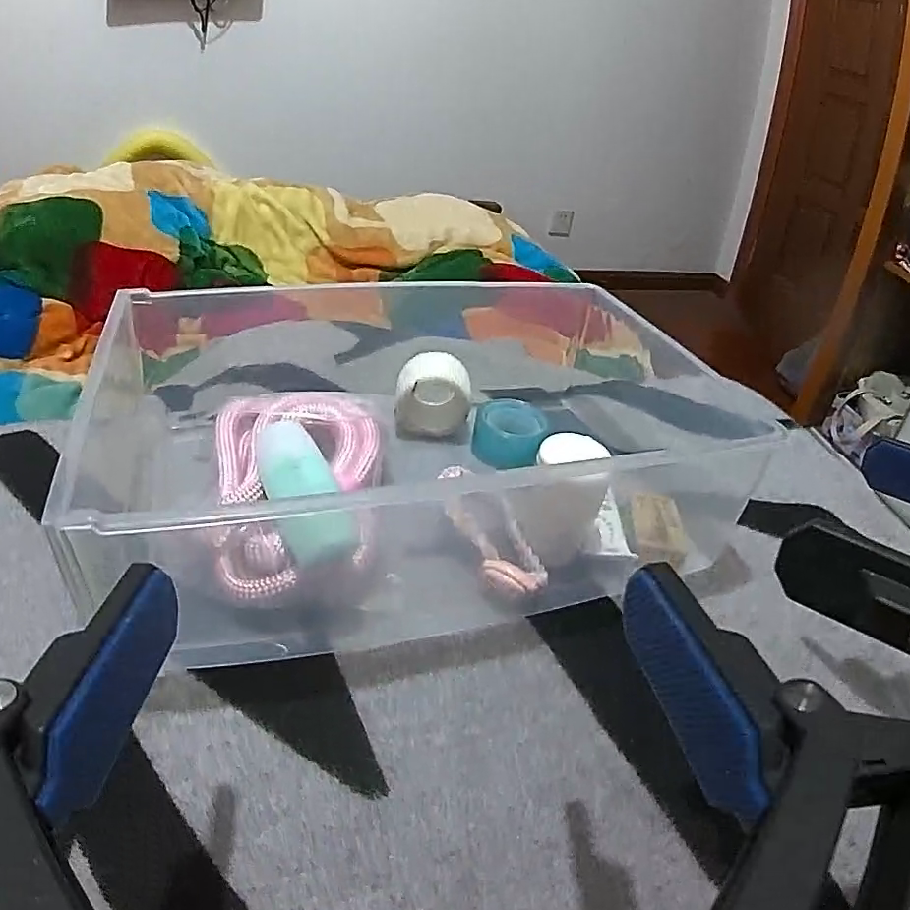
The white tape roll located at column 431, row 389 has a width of 0.037 m.
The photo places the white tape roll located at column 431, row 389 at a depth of 0.295 m.
